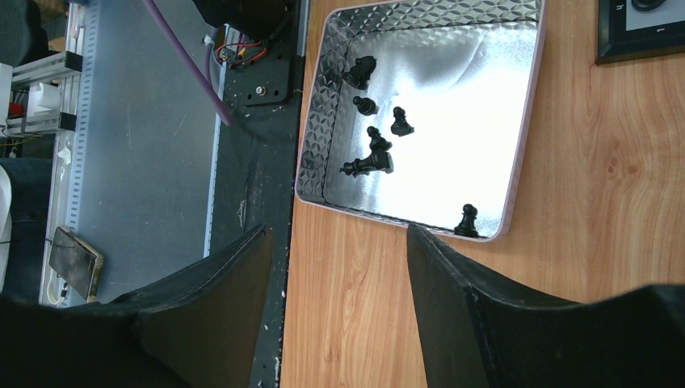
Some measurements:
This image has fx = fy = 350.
Which direction, left or right, would you tug the black pawn at (x=464, y=229) to get it farther from the middle of the image?
Right.
After a horizontal flip of this photo, the black pawn at (x=464, y=229) would be on which side of the gripper: left or right?
Left.
Moving sideways, through which edge could the silver tray at (x=455, y=50) leave the frame only after the longer trip: left or right?
Left.
